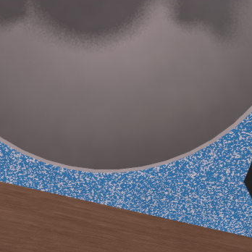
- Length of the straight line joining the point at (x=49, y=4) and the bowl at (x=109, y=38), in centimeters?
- Close to 4.7 cm.
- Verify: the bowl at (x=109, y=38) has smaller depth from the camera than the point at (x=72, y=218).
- yes
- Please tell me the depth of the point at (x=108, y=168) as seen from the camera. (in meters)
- The point at (x=108, y=168) sits about 0.211 m away.
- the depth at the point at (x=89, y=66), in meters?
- Estimated at 0.238 m.
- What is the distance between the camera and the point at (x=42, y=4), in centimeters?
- It's roughly 21.0 cm from the lens.
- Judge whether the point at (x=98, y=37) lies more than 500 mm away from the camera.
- no
